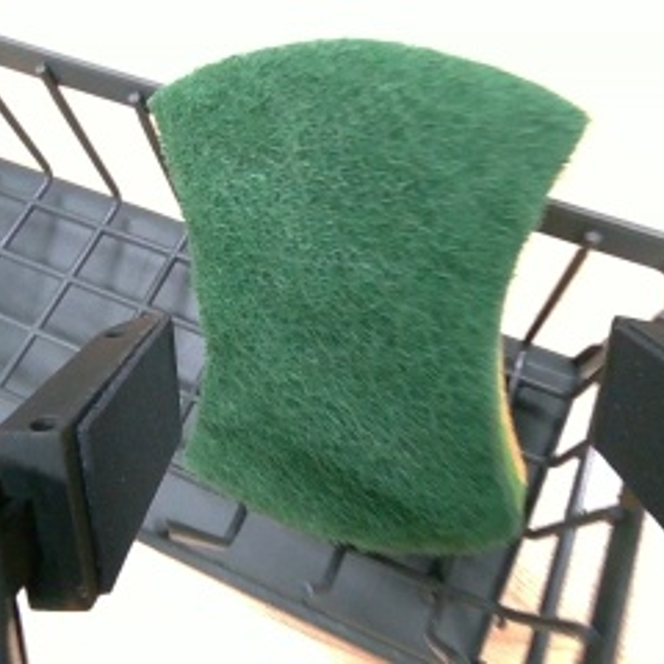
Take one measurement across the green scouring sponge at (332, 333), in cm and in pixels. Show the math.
Actual size ~ 9.9 cm
Opposite edges: (301, 528), (379, 41)
Size in the image = sqrt((379 - 301)**2 + (528 - 41)**2) = 493 px
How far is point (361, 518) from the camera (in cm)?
12.9
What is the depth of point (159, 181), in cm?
25.5
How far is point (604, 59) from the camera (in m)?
0.27
